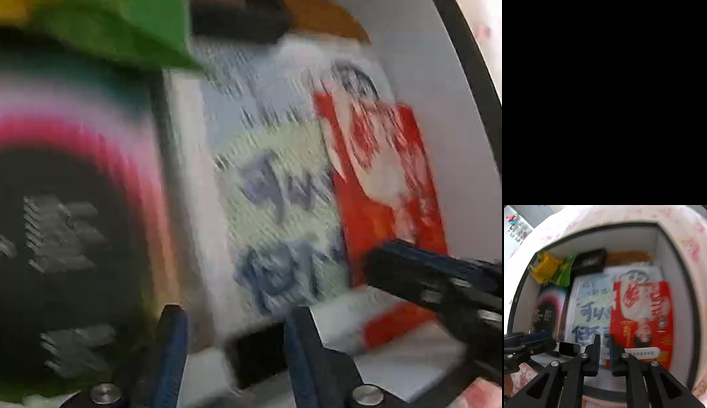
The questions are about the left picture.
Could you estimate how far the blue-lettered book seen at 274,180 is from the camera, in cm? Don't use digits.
seventeen centimetres

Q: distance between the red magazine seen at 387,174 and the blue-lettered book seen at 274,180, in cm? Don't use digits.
seven centimetres

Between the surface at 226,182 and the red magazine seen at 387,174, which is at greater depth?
the red magazine seen at 387,174

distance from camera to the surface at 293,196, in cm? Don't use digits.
seventeen centimetres

